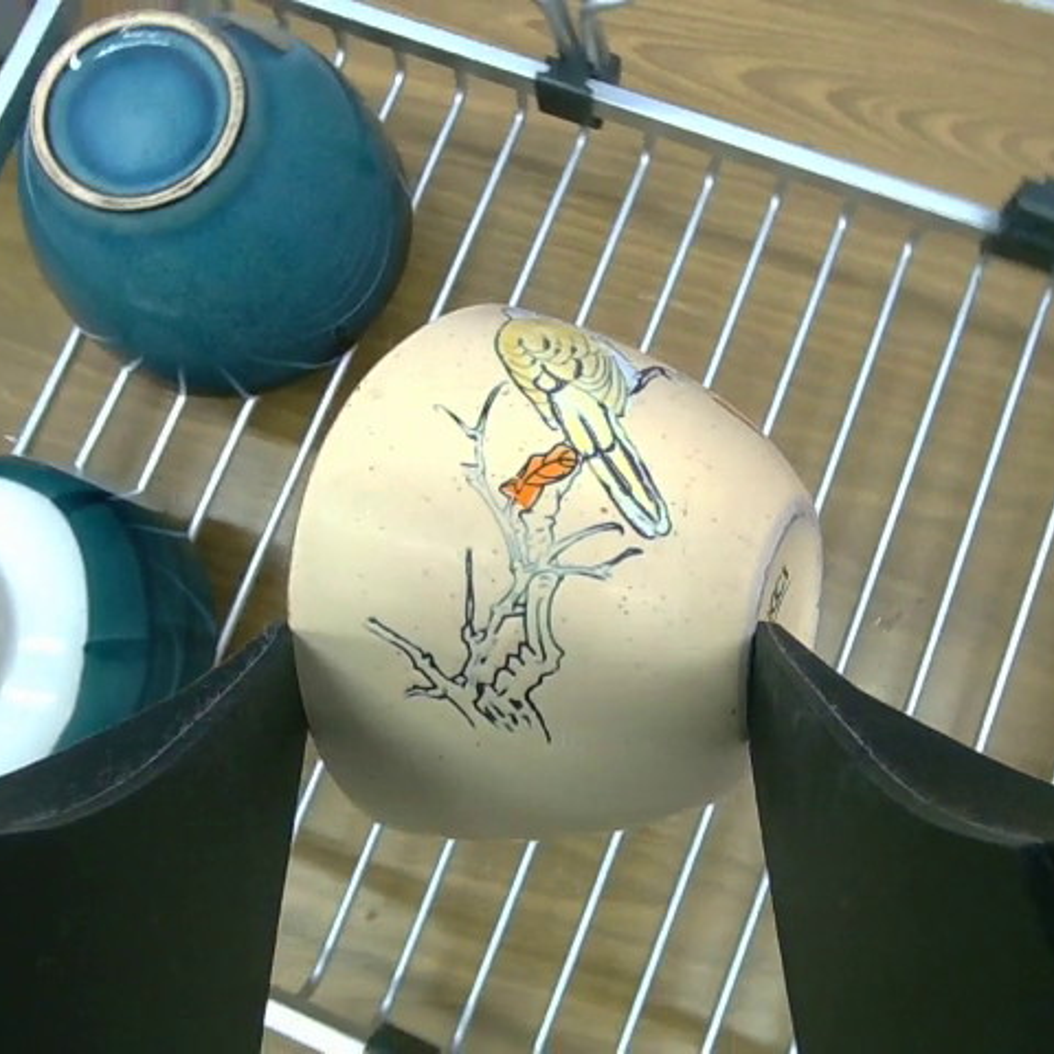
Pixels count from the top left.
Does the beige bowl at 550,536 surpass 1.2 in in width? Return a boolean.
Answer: True
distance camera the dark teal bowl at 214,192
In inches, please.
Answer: It's roughly 9.1 in from the lens.
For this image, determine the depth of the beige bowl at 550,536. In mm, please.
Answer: Somewhere near 128 mm.
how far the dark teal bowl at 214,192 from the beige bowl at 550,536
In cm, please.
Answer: Roughly 16.8 cm.
